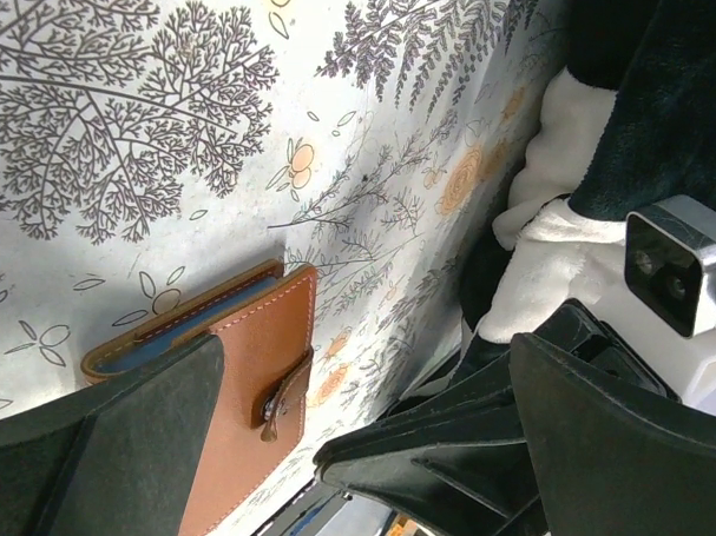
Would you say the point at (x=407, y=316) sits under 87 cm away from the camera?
yes
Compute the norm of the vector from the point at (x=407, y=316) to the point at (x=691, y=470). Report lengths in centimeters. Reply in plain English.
The straight-line distance between the point at (x=407, y=316) and the point at (x=691, y=470) is 28.5 cm.
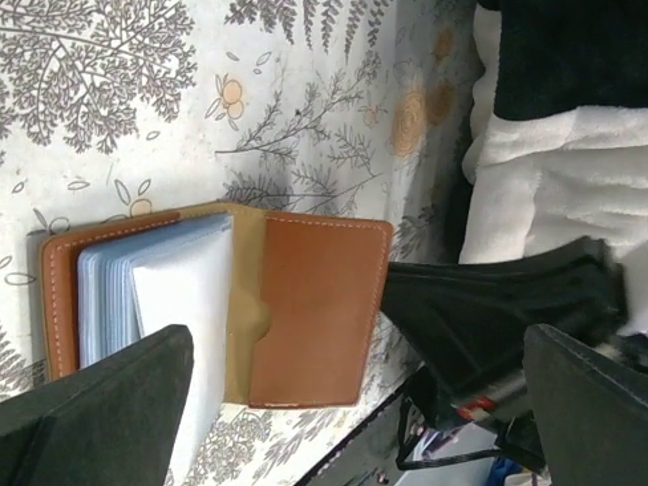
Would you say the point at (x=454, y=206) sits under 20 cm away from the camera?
no
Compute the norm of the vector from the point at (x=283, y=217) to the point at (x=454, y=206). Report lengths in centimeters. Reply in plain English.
The straight-line distance between the point at (x=283, y=217) and the point at (x=454, y=206) is 23.6 cm.
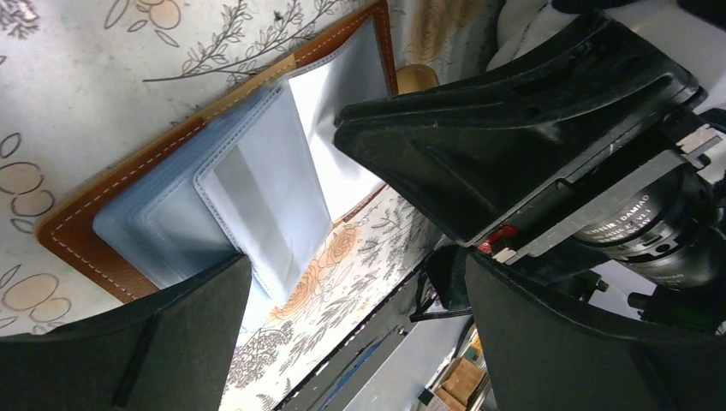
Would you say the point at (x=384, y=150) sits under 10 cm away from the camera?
no
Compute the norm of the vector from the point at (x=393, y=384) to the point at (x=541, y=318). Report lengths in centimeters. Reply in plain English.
The straight-line distance between the point at (x=393, y=384) and the point at (x=541, y=318) is 50.1 cm.
